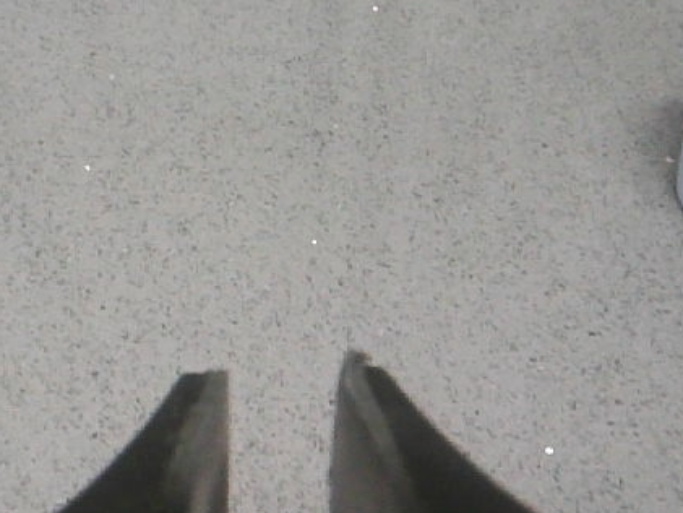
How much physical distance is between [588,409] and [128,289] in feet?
0.71

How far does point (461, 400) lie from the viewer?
355mm

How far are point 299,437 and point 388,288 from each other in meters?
0.09

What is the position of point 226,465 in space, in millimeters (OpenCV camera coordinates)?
(-16, 28, 109)

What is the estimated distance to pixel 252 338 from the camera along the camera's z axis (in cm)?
36.9

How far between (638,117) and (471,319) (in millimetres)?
170

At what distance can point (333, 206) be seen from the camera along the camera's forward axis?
0.42m

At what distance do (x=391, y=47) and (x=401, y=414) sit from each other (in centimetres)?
41.9

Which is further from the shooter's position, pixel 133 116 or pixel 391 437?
pixel 133 116

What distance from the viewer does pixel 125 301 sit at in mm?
380

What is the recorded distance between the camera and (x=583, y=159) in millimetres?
440

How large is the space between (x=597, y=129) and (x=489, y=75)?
0.07 m

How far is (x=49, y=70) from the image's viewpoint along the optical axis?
475 mm

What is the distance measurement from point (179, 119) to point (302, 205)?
0.10 meters

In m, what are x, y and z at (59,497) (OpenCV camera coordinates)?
(-0.116, 0.099, 0.323)

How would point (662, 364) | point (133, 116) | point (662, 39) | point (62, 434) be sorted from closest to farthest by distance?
point (62, 434), point (662, 364), point (133, 116), point (662, 39)

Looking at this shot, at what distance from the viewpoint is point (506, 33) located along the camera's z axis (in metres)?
0.50

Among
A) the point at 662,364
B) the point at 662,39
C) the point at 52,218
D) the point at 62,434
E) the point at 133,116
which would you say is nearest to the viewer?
the point at 62,434

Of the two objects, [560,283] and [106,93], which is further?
[106,93]

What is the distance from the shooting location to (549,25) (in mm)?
507

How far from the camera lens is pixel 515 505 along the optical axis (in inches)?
3.20

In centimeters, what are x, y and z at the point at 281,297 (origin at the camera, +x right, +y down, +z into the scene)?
(-2.9, 2.0, 38.3)

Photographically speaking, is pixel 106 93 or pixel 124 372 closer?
pixel 124 372
